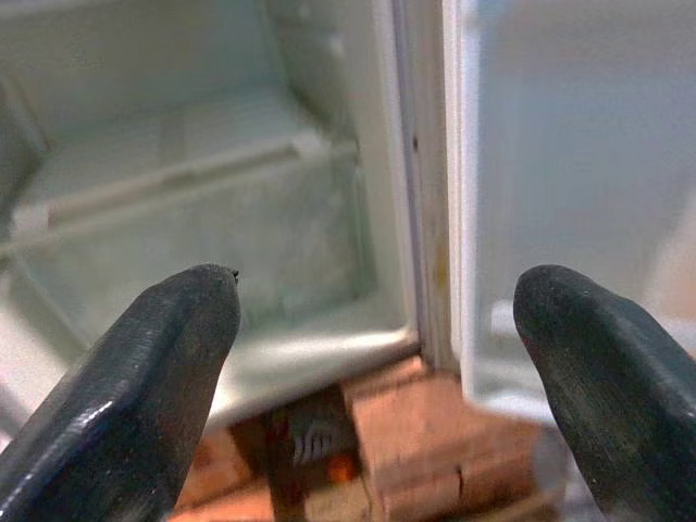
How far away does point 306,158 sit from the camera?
471mm

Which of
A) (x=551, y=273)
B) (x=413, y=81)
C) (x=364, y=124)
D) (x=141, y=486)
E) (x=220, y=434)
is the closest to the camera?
(x=141, y=486)

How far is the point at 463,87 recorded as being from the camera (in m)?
0.255

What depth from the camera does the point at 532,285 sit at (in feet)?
0.310

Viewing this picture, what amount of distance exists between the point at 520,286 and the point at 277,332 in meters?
0.509

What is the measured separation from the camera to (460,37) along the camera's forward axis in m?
0.239

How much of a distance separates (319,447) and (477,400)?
0.382 m

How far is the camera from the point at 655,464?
0.061 meters

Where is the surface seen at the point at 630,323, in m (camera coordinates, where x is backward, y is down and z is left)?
(-0.069, 0.010, -0.044)

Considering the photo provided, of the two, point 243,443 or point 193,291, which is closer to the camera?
point 193,291

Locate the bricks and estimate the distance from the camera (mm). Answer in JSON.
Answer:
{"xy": [435, 435], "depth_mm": 501}

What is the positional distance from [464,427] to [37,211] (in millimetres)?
493

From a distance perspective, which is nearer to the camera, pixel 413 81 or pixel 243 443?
pixel 413 81

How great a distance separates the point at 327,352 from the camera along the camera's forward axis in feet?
1.801

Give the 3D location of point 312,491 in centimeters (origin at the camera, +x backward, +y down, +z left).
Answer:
(-65.8, 34.5, 5.5)

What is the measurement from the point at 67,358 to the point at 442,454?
0.431 meters

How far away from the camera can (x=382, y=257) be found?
0.547 meters

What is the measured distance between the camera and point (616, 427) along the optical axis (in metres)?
0.068
